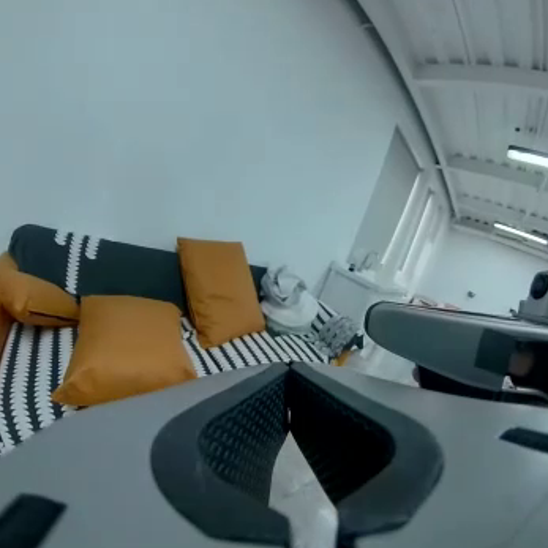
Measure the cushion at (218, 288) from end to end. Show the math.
Physical size ≈ 48.8 cm
Edges: (205, 240), (233, 338)
Apparent size = √((233 − 205)² + (338 − 240)²) = 102 px
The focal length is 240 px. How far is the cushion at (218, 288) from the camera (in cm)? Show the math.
Depth = focal length × physical size ÷ apparent size = 240 × 48.8 ÷ 102 = 114.8 cm
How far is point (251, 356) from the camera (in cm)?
101.2
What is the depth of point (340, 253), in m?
2.162
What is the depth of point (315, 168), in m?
1.608
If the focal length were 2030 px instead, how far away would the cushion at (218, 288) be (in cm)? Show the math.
Depth = focal length × physical size ÷ apparent size = 2030 × 48.8 ÷ 102 = 971.2 cm
